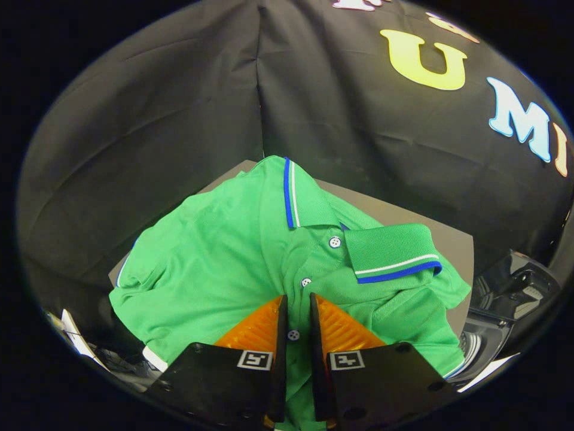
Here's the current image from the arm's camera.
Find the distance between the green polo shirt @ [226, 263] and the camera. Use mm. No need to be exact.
Around 163 millimeters.
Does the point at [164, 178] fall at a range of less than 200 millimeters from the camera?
No.
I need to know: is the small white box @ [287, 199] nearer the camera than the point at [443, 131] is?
Not visible.
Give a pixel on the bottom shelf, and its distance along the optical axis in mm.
No bottom shelf in view.
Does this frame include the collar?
Yes.
